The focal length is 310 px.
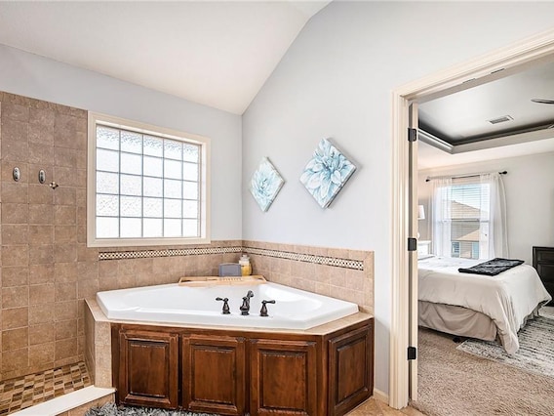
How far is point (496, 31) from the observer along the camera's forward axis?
174 cm

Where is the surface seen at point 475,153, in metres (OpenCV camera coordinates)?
(3.28, -0.90, 5.32)

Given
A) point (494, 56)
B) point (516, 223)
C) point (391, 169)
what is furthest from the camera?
point (516, 223)

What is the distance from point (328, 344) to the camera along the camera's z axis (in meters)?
1.91

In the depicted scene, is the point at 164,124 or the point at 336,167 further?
the point at 164,124

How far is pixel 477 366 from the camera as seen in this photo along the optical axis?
2757 mm

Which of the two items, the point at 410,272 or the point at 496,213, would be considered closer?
the point at 410,272

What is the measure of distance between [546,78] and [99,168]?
420cm

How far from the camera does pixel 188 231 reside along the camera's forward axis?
11.1 ft

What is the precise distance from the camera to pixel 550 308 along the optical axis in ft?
15.4

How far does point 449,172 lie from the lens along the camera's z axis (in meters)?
6.31

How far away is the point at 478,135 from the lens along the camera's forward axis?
4890mm

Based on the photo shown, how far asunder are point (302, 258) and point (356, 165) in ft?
3.25

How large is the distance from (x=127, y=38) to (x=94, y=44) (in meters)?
0.26

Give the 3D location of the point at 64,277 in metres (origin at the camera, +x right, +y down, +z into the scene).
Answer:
(-1.74, 0.57, 2.50)

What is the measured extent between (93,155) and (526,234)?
6377mm

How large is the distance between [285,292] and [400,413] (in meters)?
1.19

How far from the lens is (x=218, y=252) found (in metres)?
3.49

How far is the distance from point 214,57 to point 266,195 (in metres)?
1.43

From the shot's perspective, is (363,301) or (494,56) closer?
(494,56)

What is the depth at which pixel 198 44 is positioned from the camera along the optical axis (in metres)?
2.78

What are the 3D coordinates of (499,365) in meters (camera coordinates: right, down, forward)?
(1.92, 1.36, 2.78)

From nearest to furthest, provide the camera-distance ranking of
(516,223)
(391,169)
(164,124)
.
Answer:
(391,169) → (164,124) → (516,223)
